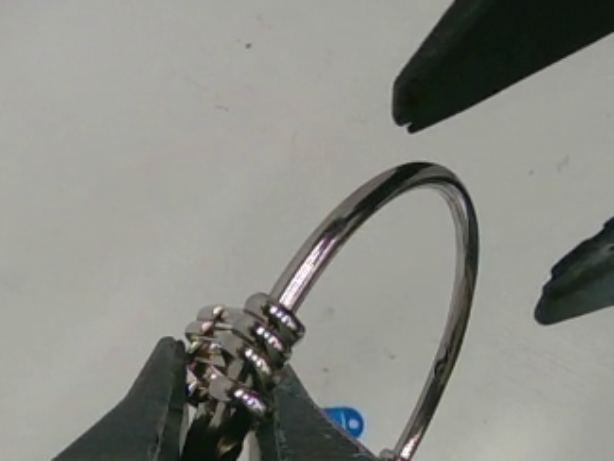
The actual distance between point <565, 382> and point <104, 51> is close to 46.2 centimetres.
Point <40, 246> and point <494, 180> are 33.5 centimetres apart.
The distance from the camera to point <337, 344> comes out to 48.0 centimetres.
Point <33, 163> sits 58.1 centimetres from the camera.
The real-world distance between point <337, 344> and point <33, 163> is approximately 29.0 centimetres.
Point <548, 444> has a depth from the camera of 43.9 centimetres.
Of point <104, 51> and point <40, 246>, the one in front from the camera's view is point <40, 246>.
